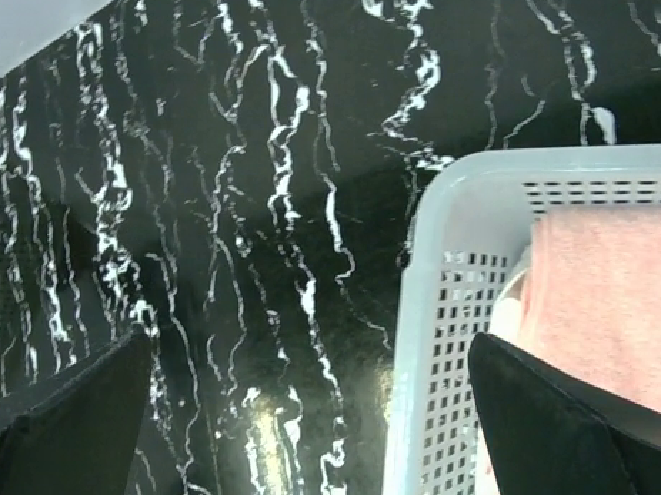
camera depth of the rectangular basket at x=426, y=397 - 0.301 m
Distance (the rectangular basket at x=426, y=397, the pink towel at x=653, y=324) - 0.125 m
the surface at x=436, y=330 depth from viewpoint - 0.309 m
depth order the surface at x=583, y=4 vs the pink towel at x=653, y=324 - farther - the surface at x=583, y=4
